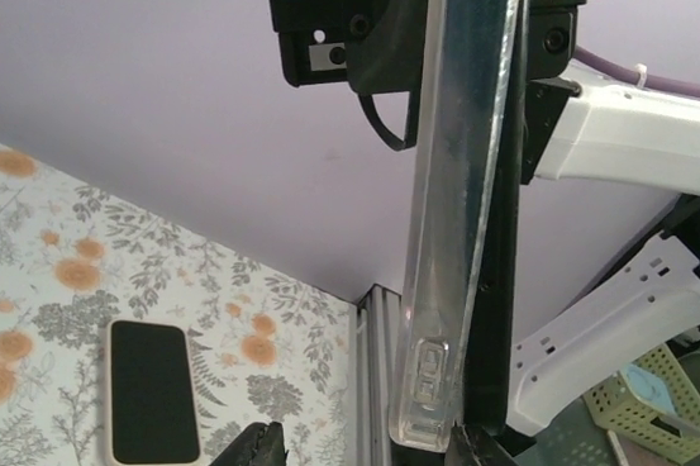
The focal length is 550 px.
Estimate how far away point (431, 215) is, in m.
0.085
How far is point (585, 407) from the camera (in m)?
0.857
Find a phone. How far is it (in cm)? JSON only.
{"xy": [150, 407], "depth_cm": 45.7}
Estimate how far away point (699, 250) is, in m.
0.403
